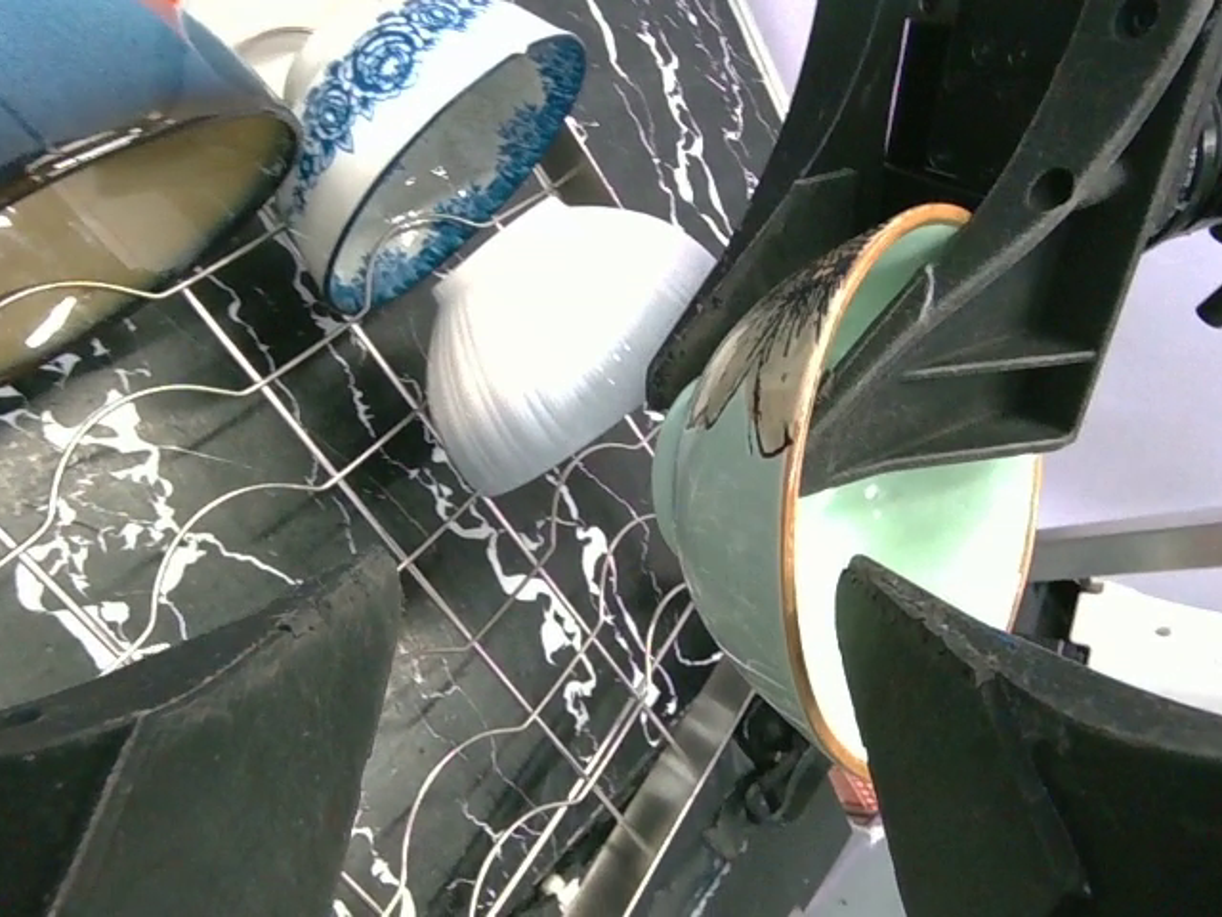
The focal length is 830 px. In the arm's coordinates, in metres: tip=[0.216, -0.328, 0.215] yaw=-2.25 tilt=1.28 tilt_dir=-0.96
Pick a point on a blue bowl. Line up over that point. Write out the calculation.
Blue bowl: at (65, 142)
Going straight down, the gripper lands at: (235, 636)
Gap right in the picture ≈ -0.089 m
Gap up in the picture ≈ 0.068 m
Picture right, in the arm's axes = (cos(yaw), sin(yaw)) = (cos(-2.25), sin(-2.25)) = (-0.628, -0.778)
Picture up, in the arm's axes = (-sin(yaw), cos(yaw)) = (0.778, -0.628)
Move = gap right × picture right + gap up × picture up = -0.089 × (-0.628, -0.778) + 0.068 × (0.778, -0.628) = (0.109, 0.027) m
New position = tip + move = (0.216, -0.328) + (0.109, 0.027) = (0.325, -0.301) m
Distance to move = √(0.109² + 0.027²) = 0.112 m
Lined up already (within 0.02 m)? 0.112 ≥ 0.02, so no
